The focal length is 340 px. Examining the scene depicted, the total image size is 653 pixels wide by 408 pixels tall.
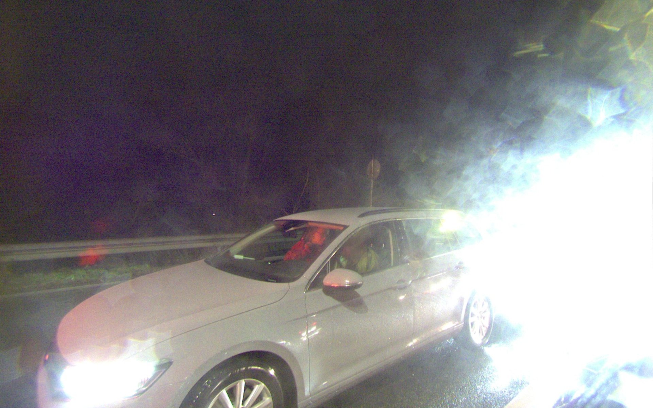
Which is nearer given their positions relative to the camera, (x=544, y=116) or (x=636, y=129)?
(x=544, y=116)

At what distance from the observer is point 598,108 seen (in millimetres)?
40838

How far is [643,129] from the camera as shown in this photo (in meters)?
54.1

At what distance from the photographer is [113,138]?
45.9 feet

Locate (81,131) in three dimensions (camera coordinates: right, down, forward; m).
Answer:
(-9.27, -2.56, 13.01)

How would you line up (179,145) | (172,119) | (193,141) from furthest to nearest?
(179,145)
(193,141)
(172,119)

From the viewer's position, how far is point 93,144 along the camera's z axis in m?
13.4

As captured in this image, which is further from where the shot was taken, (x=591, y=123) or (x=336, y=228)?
(x=591, y=123)

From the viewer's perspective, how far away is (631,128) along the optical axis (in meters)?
54.8

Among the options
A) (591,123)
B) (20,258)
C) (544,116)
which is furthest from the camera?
(544,116)

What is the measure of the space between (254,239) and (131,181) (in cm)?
1236

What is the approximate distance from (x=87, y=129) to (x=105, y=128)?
0.73 m

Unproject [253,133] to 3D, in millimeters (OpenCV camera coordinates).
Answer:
(-3427, -3242, 16974)

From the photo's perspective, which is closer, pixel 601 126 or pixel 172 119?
pixel 172 119

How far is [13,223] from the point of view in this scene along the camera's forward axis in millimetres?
19828

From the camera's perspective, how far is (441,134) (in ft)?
84.2

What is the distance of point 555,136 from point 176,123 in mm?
38711

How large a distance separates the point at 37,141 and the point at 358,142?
22.0 meters

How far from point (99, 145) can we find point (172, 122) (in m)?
3.00

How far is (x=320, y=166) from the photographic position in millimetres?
16539

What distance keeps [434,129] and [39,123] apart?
26677 mm

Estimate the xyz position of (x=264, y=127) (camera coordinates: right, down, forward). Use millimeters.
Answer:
(-2852, -3484, 16797)

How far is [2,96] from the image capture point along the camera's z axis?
35.1 ft
